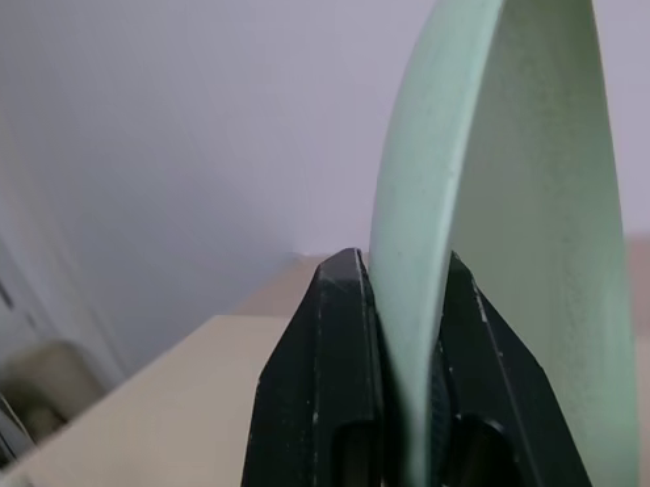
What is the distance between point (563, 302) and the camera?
0.602 feet

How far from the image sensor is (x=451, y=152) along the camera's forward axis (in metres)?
0.062

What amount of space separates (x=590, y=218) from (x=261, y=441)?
6.58 inches

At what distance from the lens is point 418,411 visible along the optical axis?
0.205 ft

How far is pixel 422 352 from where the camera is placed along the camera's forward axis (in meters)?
0.063

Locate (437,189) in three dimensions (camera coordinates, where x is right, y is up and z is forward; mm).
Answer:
(14, 6, 62)

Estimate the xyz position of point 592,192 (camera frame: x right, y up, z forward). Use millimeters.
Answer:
(95, 18, 183)

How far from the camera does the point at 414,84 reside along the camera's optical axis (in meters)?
0.073

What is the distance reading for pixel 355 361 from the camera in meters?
0.061

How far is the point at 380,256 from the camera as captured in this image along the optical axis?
0.231ft

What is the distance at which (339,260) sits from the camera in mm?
77

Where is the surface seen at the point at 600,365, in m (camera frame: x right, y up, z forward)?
(0.101, -0.045, 0.188)

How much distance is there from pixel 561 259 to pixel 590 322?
2.8 cm

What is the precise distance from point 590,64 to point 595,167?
0.125 feet

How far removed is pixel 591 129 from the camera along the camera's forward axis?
172mm
